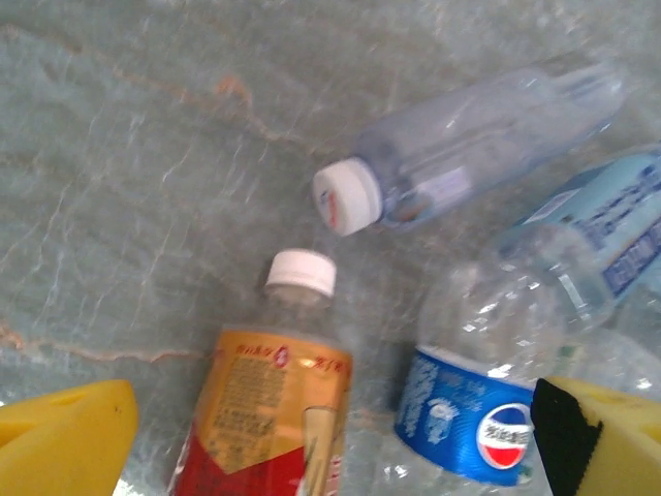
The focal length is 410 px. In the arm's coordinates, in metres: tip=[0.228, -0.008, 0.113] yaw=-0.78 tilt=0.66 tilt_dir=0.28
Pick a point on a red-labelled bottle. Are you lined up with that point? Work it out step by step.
Red-labelled bottle: pixel (271, 413)
Where the gripper would land if lowered vertically: (279, 364)
Offset right in the image: about -0.004 m
Offset up in the image: about -0.016 m
Image right, in the arm's axes = (cos(yaw), sin(yaw)) = (cos(-0.78), sin(-0.78)) = (0.711, -0.703)
Image up, in the arm's axes = (-sin(yaw), cos(yaw)) = (0.703, 0.711)
Move = offset right * image right + offset up * image up = -0.004 * (0.711, -0.703) + (-0.016) * (0.703, 0.711) = (-0.014, -0.009) m
New position = tip + move = (0.228, -0.008) + (-0.014, -0.009) = (0.214, -0.017) m
Distance to move = sqrt((-0.014)^2 + (-0.009)^2) = 0.017 m
Lined up (within 0.02 m)? 0.017 < 0.02, so yes
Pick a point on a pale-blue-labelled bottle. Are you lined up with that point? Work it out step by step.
Pale-blue-labelled bottle: pixel (609, 221)
Where the gripper would land if lowered vertically: (279, 364)
Offset right in the image: about 0.162 m
Offset up in the image: about 0.056 m
Image right, in the arm's axes = (cos(yaw), sin(yaw)) = (cos(-0.78), sin(-0.78)) = (0.711, -0.703)
Image up, in the arm's axes = (-sin(yaw), cos(yaw)) = (0.703, 0.711)
Move = offset right * image right + offset up * image up = 0.162 * (0.711, -0.703) + 0.056 * (0.703, 0.711) = (0.155, -0.074) m
New position = tip + move = (0.228, -0.008) + (0.155, -0.074) = (0.383, -0.082) m
Distance to move = sqrt(0.155^2 + (-0.074)^2) = 0.172 m
Lined up (within 0.02 m)? 0.172 >= 0.02, so no
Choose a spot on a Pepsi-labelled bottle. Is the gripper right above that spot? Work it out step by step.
Pepsi-labelled bottle: pixel (470, 408)
Where the gripper would land if lowered vertically: (279, 364)
Offset right in the image: about 0.078 m
Offset up in the image: about -0.022 m
Image right, in the arm's axes = (cos(yaw), sin(yaw)) = (cos(-0.78), sin(-0.78)) = (0.711, -0.703)
Image up, in the arm's axes = (-sin(yaw), cos(yaw)) = (0.703, 0.711)
Move = offset right * image right + offset up * image up = 0.078 * (0.711, -0.703) + (-0.022) * (0.703, 0.711) = (0.040, -0.070) m
New position = tip + move = (0.228, -0.008) + (0.040, -0.070) = (0.268, -0.078) m
Distance to move = sqrt(0.040^2 + (-0.070)^2) = 0.081 m
Lined up (within 0.02 m)? 0.081 >= 0.02, so no
